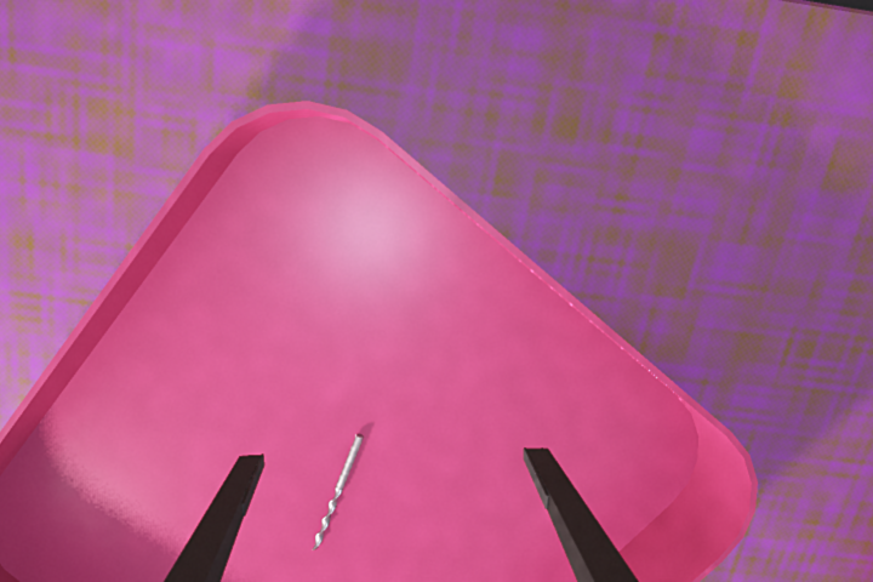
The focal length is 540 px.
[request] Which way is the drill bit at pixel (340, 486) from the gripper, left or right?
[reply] Left
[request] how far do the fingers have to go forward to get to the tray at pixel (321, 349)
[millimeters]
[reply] 64 millimeters
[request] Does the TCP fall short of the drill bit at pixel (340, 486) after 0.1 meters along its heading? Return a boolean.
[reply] False
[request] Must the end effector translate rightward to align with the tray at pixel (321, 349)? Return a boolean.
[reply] False
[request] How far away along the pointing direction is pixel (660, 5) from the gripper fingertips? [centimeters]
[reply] 7 centimeters
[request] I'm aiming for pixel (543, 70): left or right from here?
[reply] Right
